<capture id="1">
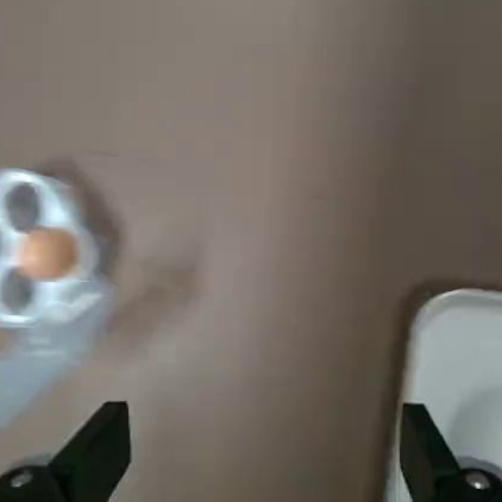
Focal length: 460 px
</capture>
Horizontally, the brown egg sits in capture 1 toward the left.
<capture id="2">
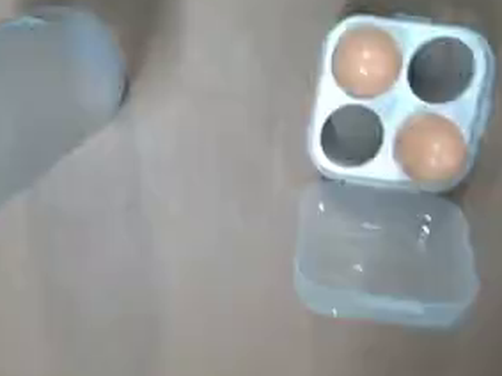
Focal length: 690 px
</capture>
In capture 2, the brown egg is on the right.
